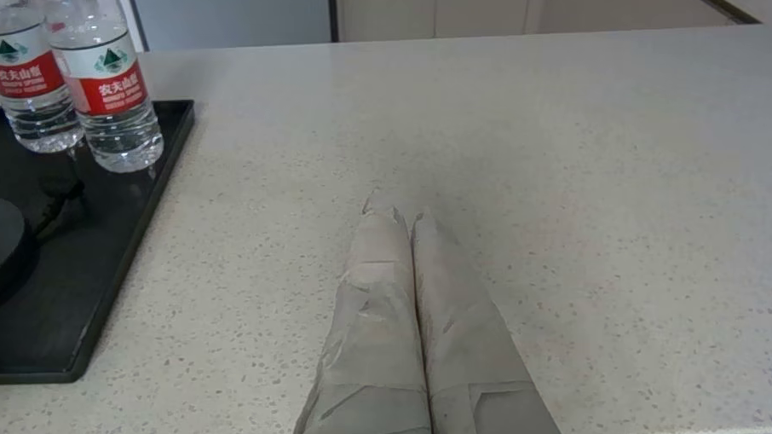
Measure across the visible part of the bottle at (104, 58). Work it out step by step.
Real size: about 6.1 cm
Opposite edges: (62, 72), (134, 49)
Apparent size = sqrt((134 - 62)^2 + (72 - 49)^2) = 76 px
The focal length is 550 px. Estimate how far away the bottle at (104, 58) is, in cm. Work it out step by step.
Depth = focal length * real size / apparent size = 550 * 6.1 / 76 = 44.1 cm
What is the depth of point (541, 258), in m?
0.384
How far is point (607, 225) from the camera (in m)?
0.405
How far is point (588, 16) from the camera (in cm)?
138.2
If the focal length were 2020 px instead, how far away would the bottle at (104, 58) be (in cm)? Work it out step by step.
Depth = focal length * real size / apparent size = 2020 * 6.1 / 76 = 162.1 cm
